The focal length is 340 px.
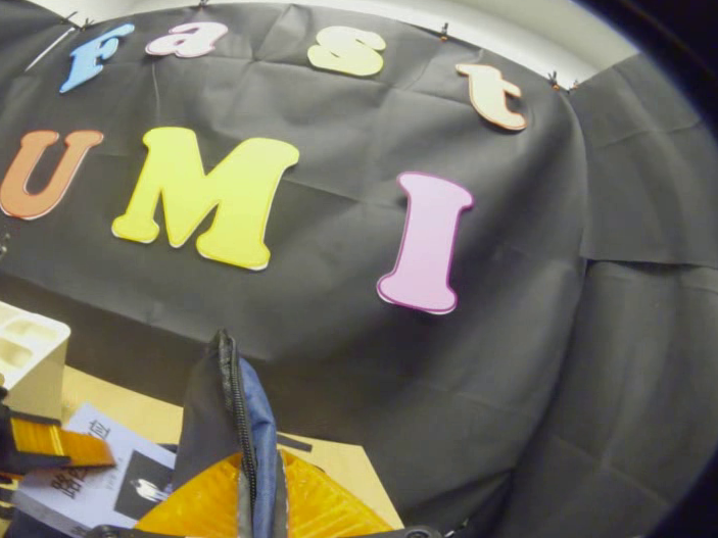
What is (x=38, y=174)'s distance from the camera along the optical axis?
0.531 metres

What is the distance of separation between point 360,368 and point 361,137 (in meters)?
0.535

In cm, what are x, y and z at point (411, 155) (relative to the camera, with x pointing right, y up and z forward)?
(12.5, 27.3, 67.9)

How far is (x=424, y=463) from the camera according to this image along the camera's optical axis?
24.66 inches

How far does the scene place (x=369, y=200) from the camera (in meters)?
0.649

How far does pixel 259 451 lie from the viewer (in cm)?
10.8

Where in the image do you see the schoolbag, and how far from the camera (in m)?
(229,425), 0.119 m

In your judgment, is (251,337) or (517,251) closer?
(251,337)

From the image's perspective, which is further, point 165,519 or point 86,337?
point 86,337

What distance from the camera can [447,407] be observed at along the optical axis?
0.639 m

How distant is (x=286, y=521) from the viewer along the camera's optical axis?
6.8 cm

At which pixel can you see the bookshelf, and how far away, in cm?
[19,352], 26.4 cm

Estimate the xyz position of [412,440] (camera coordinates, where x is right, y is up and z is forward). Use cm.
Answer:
(13.9, -39.9, 63.2)

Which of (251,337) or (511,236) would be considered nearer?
(251,337)

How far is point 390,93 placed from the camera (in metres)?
0.706

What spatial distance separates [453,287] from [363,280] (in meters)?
0.183

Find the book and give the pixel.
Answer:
(92,486)

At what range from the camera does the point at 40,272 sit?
0.508 m

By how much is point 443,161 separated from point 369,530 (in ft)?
2.392

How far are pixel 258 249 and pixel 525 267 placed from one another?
1.828ft
